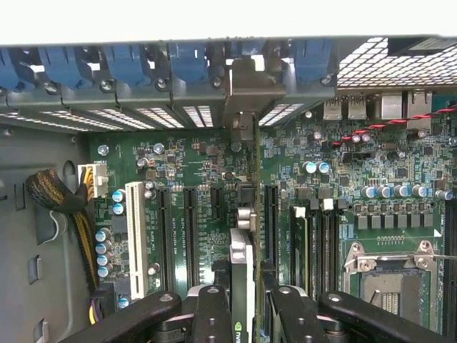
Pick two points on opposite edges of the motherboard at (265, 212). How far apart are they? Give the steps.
Physical size ~ 27.8 cm
Endpoints: (95, 203), (448, 223)
Size in pixels = sqrt((448 - 95)**2 + (223 - 203)**2) = 354 px
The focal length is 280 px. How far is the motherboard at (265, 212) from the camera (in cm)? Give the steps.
Distance = focal length * physical size / size in pixels = 280 * 27.8 / 354 = 22.0 cm
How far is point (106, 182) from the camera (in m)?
0.208
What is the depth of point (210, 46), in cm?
9.6
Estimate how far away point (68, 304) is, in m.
0.188
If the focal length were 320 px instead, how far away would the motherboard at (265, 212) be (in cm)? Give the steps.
Distance = focal length * physical size / size in pixels = 320 * 27.8 / 354 = 25.1 cm
